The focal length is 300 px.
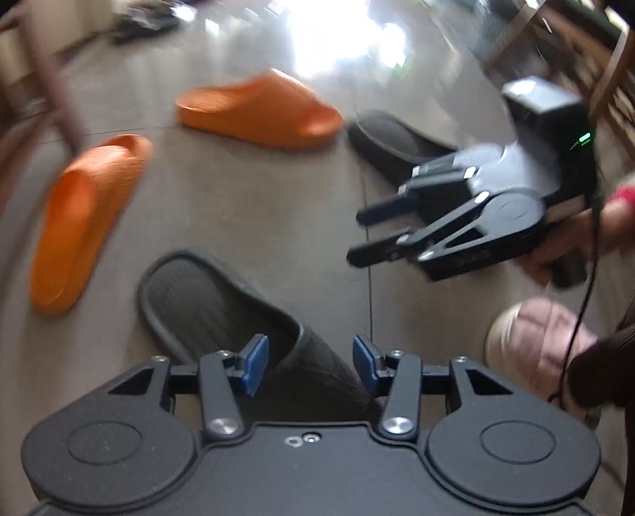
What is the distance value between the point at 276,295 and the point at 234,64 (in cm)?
51.1

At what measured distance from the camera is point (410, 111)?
1.592ft

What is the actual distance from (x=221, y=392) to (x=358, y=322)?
0.24 meters

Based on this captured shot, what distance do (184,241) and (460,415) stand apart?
0.32 m

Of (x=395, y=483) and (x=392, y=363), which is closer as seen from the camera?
(x=395, y=483)

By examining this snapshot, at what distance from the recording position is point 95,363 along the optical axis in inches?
9.47

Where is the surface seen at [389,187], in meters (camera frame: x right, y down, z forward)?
(0.101, -0.118, 0.386)

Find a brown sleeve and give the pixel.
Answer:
[595,373]

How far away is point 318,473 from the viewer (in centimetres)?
4.8

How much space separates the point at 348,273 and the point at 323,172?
14.9 centimetres

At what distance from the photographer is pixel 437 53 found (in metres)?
0.69

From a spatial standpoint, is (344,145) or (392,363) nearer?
(392,363)

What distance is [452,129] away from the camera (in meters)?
0.49

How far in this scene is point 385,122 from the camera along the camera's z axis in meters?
0.41

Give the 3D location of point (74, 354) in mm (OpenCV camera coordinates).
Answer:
(-269, 90, 239)

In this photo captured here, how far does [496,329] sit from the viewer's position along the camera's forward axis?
0.30 meters

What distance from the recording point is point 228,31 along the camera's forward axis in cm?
57.1

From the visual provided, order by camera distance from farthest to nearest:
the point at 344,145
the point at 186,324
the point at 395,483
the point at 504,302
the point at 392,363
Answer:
the point at 344,145 > the point at 504,302 > the point at 186,324 > the point at 392,363 > the point at 395,483

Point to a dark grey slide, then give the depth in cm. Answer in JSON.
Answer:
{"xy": [197, 302], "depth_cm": 27.6}

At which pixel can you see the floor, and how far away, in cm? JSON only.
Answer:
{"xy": [355, 236], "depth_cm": 34.6}
